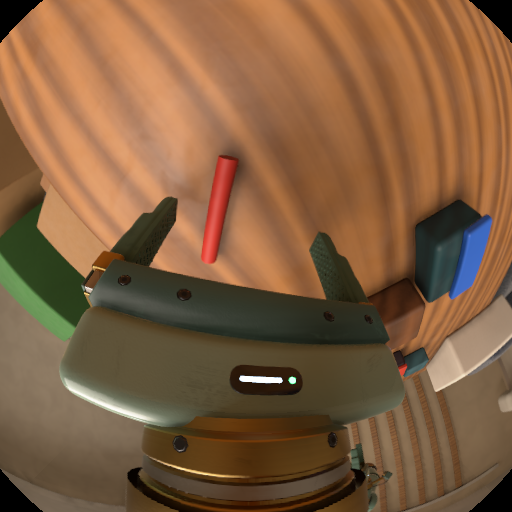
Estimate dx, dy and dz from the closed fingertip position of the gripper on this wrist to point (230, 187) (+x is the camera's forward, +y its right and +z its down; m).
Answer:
(-0.003, -0.014, -0.029)

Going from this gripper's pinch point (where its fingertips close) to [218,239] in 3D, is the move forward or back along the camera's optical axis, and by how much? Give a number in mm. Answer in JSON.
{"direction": "forward", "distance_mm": 25}

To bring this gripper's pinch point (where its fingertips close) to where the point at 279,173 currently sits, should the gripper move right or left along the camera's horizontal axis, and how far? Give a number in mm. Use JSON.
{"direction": "right", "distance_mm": 25}

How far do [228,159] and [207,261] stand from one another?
0.319ft

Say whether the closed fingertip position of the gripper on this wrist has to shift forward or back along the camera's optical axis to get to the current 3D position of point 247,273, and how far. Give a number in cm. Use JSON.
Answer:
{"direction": "forward", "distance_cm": 6.9}

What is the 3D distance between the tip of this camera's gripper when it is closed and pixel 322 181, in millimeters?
74

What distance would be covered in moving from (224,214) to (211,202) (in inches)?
0.61

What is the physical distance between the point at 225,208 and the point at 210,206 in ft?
0.040

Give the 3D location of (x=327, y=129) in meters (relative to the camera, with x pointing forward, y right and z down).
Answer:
(0.128, 0.056, -0.099)

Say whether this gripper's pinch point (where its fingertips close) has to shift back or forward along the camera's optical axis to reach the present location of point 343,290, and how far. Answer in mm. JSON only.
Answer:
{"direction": "back", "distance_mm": 43}

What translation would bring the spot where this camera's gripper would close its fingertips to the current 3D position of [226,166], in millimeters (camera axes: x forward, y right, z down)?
(-17, -15, -41)

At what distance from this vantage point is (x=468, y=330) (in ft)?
1.288

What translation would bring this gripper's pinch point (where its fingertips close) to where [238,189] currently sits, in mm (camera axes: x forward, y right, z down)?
(10, -9, -32)

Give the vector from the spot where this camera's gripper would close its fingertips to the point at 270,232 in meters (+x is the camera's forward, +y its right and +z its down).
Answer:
(0.037, 0.020, 0.002)

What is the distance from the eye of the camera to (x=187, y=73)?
98 millimetres

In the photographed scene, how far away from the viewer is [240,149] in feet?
0.458

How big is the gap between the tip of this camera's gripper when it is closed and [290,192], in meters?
0.048

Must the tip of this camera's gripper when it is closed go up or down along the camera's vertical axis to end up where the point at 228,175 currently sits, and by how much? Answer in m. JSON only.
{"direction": "up", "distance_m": 0.035}

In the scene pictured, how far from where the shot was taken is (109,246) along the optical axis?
0.630 ft

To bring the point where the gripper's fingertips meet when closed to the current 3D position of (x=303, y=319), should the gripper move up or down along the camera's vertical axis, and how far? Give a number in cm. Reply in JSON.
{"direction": "down", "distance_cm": 4.5}
